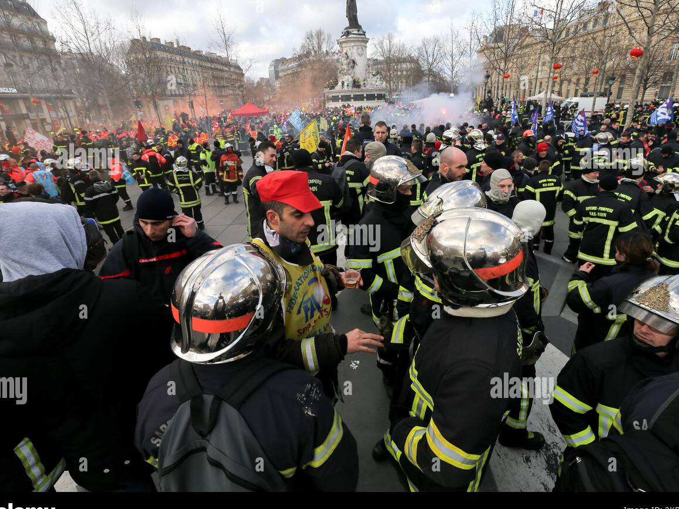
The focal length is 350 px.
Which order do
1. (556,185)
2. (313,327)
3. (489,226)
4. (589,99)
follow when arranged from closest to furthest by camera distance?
(489,226), (313,327), (556,185), (589,99)

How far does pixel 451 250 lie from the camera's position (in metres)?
1.49

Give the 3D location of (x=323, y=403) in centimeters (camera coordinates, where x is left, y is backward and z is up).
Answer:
(6, -133, -57)

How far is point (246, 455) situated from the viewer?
1.10 m

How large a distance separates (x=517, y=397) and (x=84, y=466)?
7.25 feet

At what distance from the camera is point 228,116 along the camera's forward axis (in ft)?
154

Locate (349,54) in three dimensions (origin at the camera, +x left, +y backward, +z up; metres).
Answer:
(-1.03, -35.26, 19.85)

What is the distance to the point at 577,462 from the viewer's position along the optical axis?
3.59 feet

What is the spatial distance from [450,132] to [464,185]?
898 centimetres

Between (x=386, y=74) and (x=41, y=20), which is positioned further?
(x=386, y=74)

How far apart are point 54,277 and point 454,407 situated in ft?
5.82

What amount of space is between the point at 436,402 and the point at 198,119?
48.3 m

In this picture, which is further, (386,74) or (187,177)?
(386,74)

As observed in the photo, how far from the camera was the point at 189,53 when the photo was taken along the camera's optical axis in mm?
80386

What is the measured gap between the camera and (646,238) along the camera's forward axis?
8.09ft

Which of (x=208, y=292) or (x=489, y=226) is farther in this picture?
(x=489, y=226)

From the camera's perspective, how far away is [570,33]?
4178cm

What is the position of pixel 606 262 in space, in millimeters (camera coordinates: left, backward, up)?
(-3356, -4293, -102)

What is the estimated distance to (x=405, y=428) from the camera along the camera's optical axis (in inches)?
68.4

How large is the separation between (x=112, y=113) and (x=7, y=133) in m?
15.3

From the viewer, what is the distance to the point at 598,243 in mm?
4340

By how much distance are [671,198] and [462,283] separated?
17.8ft

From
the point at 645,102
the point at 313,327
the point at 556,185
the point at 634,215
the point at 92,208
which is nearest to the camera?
the point at 313,327
